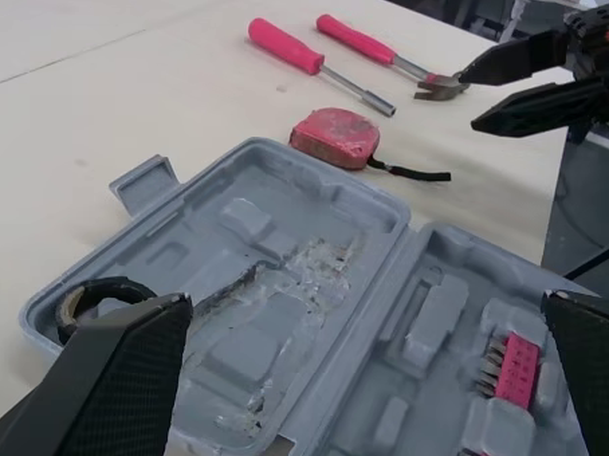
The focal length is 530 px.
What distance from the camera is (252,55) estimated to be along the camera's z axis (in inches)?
20.49

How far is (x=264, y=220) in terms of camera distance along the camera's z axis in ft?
0.98

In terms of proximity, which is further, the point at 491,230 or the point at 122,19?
the point at 122,19

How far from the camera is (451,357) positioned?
0.846 ft

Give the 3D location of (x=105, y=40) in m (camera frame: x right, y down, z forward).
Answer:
(-0.174, -0.163, 0.481)

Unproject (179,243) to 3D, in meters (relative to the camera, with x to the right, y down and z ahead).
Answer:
(-0.067, 0.009, 0.285)

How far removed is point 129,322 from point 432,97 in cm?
49.0

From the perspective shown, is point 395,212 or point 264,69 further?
point 264,69

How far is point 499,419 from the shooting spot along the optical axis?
0.724 ft

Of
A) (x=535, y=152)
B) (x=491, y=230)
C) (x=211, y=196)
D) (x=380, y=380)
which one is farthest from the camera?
(x=535, y=152)

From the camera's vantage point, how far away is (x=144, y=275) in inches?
10.31

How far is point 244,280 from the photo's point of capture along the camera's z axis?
0.27 m

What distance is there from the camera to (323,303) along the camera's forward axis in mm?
273

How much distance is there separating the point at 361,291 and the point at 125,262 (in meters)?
0.12

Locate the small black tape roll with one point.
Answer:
[102, 303]

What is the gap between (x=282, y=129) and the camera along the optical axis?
42.2cm

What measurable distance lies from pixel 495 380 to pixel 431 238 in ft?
0.33

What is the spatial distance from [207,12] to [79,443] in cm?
58.4
